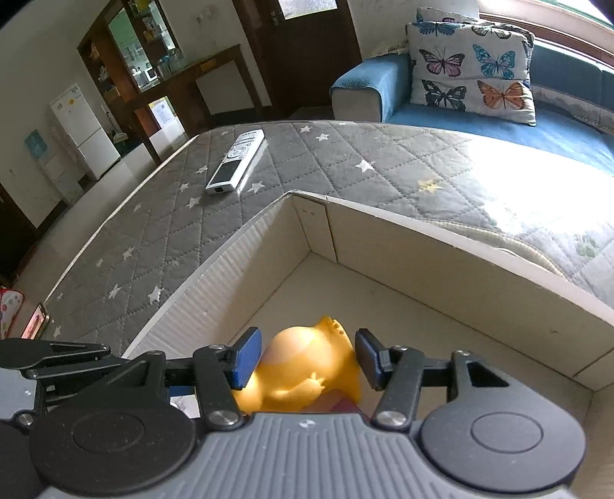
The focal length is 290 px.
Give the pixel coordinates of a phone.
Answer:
[37, 323]

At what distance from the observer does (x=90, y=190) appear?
304.0cm

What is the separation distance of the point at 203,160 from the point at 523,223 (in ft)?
1.62

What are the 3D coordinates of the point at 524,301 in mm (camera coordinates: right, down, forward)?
(121, 20, 124)

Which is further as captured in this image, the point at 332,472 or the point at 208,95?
the point at 208,95

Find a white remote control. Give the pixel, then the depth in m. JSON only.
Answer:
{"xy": [236, 161], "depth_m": 0.388}

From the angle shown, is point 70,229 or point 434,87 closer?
point 434,87

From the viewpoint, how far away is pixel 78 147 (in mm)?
2675

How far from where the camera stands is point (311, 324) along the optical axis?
0.21m

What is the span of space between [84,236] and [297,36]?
290.0 cm

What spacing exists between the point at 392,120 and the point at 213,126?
7.251ft

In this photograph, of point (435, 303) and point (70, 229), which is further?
point (70, 229)

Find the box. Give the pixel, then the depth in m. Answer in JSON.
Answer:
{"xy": [422, 227], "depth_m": 0.152}

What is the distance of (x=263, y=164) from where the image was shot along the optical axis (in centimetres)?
39.0

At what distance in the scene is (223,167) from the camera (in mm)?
388

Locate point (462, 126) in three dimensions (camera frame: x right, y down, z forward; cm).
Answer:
(61.9, -55.0, 91.2)

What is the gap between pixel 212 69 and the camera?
1.67 meters

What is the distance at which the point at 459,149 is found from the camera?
11.94 inches

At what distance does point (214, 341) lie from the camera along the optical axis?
20.3 cm

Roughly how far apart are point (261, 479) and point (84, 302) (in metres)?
0.43
